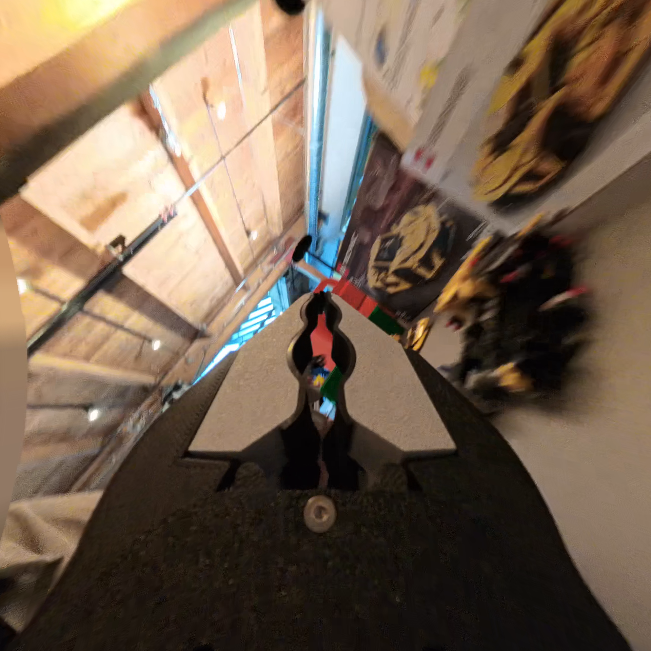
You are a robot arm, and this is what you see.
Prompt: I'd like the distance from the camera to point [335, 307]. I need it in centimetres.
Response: Roughly 11.9 cm from the viewpoint.

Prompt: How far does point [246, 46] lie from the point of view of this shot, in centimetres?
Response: The camera is 290.1 cm from point [246, 46].

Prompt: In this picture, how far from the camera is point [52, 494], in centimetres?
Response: I'd say 424.9 cm.

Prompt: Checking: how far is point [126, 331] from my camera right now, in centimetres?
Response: The depth is 381.1 cm.

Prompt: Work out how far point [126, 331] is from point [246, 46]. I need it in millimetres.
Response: They're about 3719 mm apart.

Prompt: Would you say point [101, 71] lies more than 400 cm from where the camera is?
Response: No.

